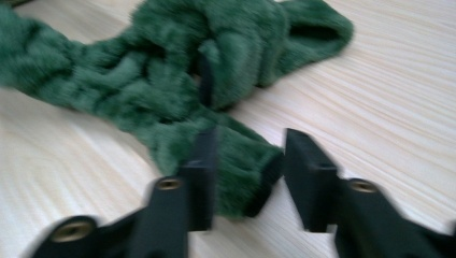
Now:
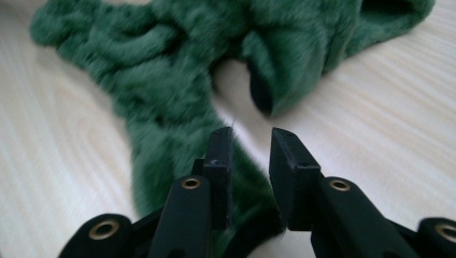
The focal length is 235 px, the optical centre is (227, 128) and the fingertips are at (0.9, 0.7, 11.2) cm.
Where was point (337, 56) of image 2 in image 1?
[270, 66]
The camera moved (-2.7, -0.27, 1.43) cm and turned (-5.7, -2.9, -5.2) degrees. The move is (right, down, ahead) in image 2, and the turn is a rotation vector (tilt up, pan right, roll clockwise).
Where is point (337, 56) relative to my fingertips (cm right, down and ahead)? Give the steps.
Match in image 1: (270, 66)
Lens distortion: small
Without the rotation = (270, 66) rotated by (5.7, 2.9, 5.2) degrees = (291, 44)
Disparity in x = 291 - 337 = -46 px
Pixels from centre = 291 - 227 = 64 px
Depth = (focal length * move right - pixels from centre * move ahead) / disparity = (235 * (-2.7) - 64 * 1.43) / (-46) = (-634.5 - 91.52) / (-46) = -726.02 / (-46) = 15.8 cm
Right of the camera = (x - centre x) * depth / focal length = (337 - 227) * 15.8 / 235 = 7.4 cm
Down from the camera = (y - centre y) * depth / focal length = (56 - 128) * 15.8 / 235 = -4.8 cm
Offset = (right, down, depth) - fingertips = (7.4, -4.8, 15.8) - (0.9, 0.7, 11.2) = (6.5, -5.5, 4.6) cm
Would closing now pinch that exact spot? no
